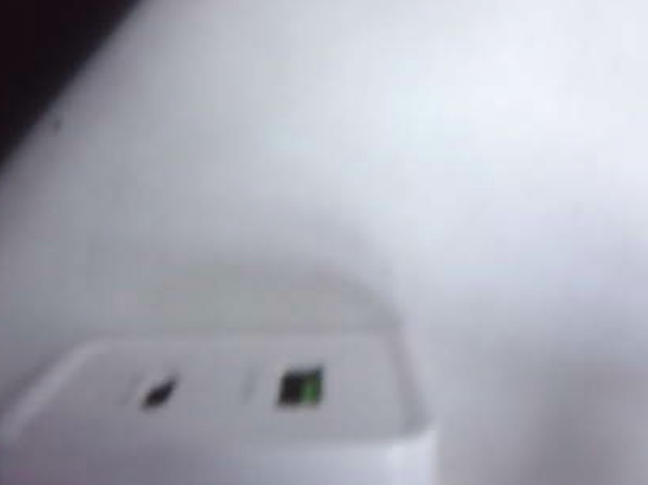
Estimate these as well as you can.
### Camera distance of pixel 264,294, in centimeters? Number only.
9.3

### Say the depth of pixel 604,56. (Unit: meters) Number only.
0.087

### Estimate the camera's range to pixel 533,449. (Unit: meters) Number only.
0.098

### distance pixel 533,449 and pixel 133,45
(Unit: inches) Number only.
2.9

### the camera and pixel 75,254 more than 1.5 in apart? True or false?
true

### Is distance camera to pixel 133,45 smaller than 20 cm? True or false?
true

